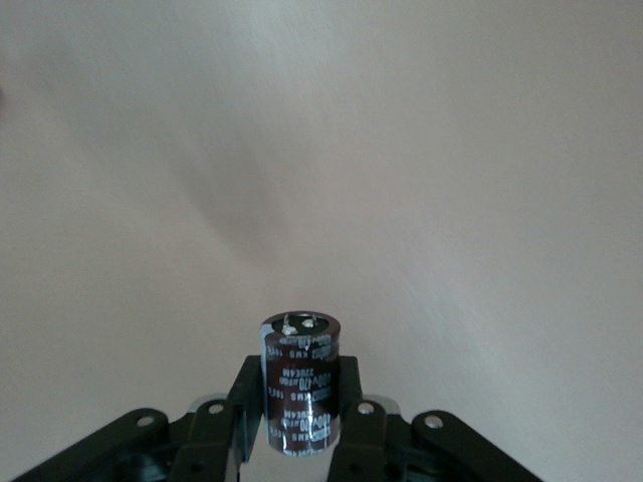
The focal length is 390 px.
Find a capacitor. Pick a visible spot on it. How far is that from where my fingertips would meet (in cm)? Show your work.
Where the fingertips would meet: at (300, 392), depth ≈ 16.4 cm
Capacitor: at (300, 385), depth ≈ 13.7 cm
Forward = object depth − fingertip depth = 13.7 − 16.4 = -2.7 cm
Right of the fingertips ≈ 0.2 cm
Down from the fingertips ≈ -1.3 cm
Distance = √(forward² + right² + down²) = √((-2.7)² + 0.2² + (-1.3)²) = 3.0 cm
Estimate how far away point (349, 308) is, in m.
0.271
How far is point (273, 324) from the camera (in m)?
0.150
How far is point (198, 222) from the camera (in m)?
0.256
